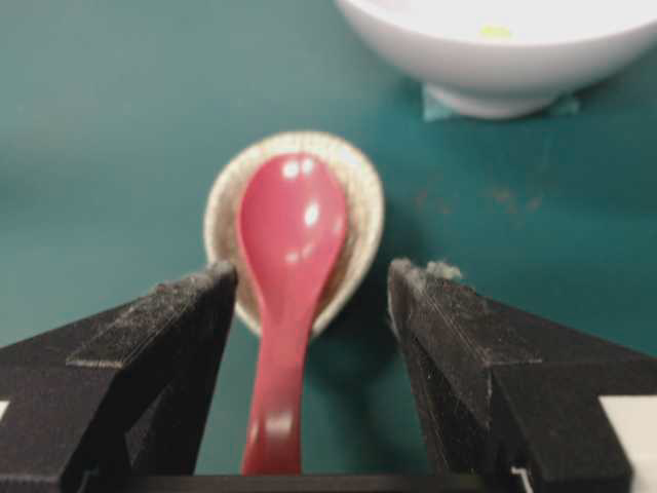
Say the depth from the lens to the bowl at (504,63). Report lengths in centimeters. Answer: 22.1 cm
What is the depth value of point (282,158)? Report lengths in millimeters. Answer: 244 mm
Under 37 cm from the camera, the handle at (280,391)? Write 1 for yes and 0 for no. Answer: 1
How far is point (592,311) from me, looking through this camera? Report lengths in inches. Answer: 8.7 in
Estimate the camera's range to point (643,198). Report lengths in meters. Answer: 0.250 m
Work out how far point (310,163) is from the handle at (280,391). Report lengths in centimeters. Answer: 9.9 cm
